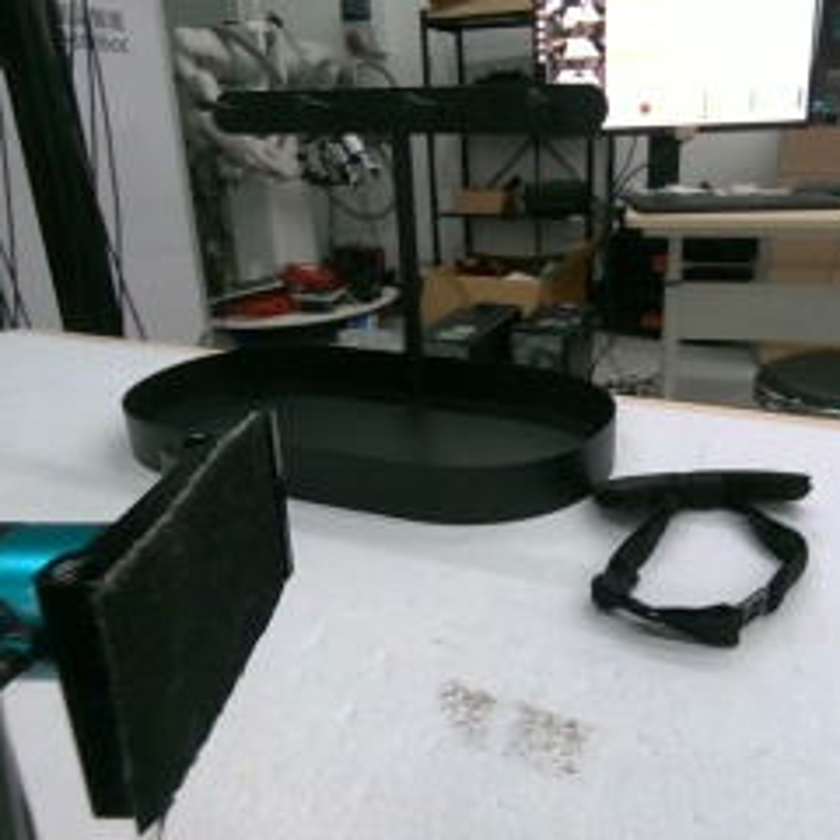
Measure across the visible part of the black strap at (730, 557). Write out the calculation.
Real size ≈ 7.4 cm
Opposite edges: (615, 553), (807, 561)
Size in the image = √((807 - 615)² + (561 - 553)²) = 192 px
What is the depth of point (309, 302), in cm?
296.6
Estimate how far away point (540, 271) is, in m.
2.98
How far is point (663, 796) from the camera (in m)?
0.21
